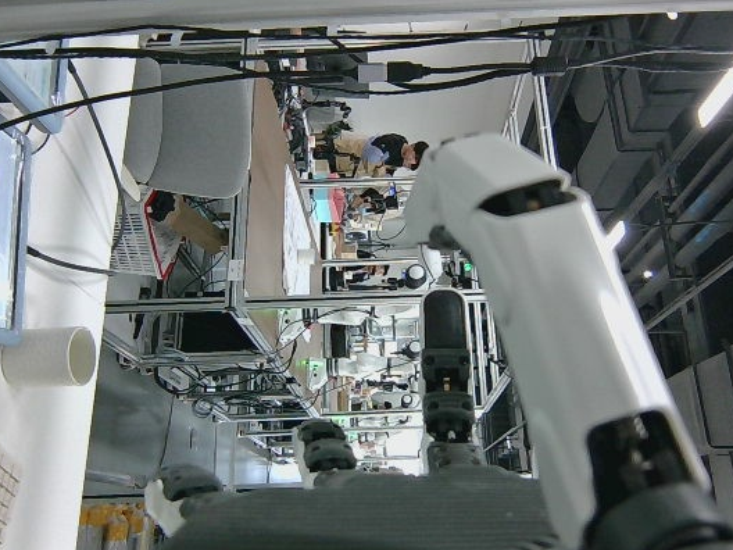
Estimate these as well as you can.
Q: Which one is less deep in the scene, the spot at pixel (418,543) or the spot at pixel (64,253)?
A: The spot at pixel (418,543)
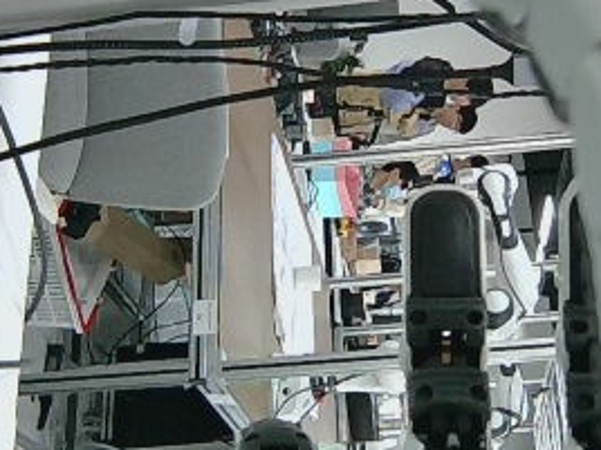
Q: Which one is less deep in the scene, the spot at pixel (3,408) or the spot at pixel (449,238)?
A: The spot at pixel (449,238)
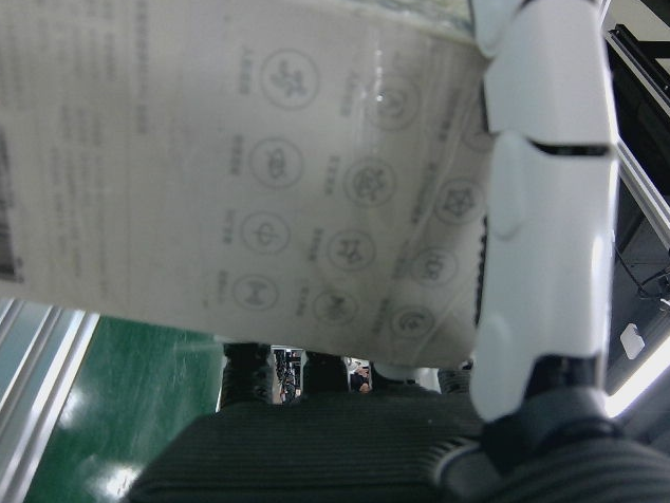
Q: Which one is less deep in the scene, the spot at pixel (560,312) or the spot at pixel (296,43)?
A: The spot at pixel (560,312)
